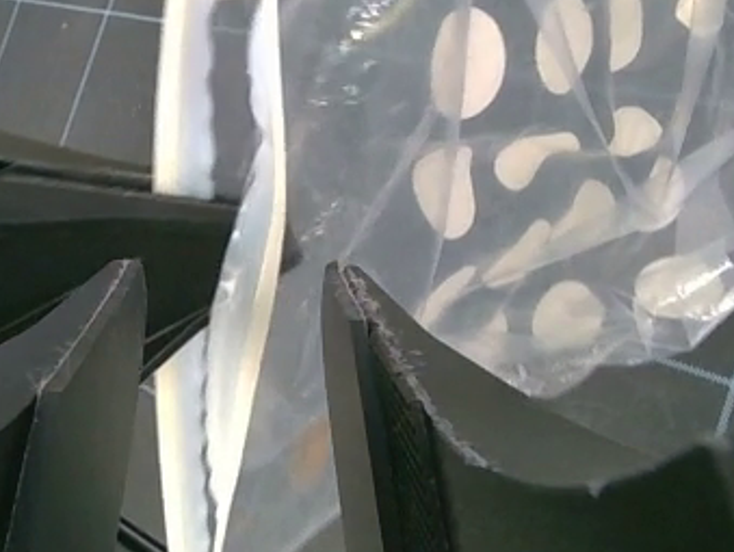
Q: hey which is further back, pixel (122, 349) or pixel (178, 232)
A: pixel (178, 232)
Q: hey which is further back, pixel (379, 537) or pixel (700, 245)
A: pixel (700, 245)
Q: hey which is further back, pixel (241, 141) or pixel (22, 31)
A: pixel (22, 31)
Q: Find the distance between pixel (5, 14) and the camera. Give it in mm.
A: 605
